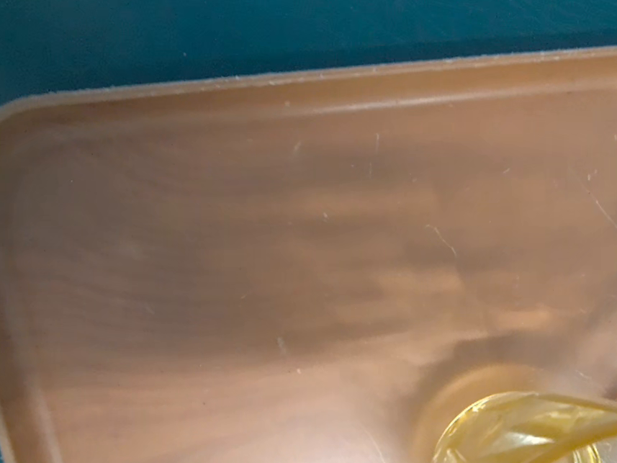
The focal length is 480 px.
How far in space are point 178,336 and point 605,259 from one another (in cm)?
16.4

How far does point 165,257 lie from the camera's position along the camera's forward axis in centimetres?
17.9

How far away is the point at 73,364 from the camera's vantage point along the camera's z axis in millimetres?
178

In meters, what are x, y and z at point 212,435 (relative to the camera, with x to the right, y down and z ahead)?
(-0.033, 0.069, 0.176)

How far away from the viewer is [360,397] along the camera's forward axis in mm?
175

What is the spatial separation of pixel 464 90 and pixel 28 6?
0.139m

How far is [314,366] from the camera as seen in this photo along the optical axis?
0.176 metres

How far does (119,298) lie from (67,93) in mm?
60

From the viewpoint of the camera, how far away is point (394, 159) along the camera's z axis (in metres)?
0.179

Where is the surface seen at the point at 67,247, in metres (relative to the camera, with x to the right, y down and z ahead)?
(-0.074, 0.007, 0.180)

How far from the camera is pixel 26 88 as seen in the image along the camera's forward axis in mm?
185

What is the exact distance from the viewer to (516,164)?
0.178 metres

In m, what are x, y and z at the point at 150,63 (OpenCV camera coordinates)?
(-0.047, -0.048, 0.185)

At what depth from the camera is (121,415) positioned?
0.580 feet

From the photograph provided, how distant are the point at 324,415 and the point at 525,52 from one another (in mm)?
147

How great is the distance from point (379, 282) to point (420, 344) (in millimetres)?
27

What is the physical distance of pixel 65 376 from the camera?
0.178 m
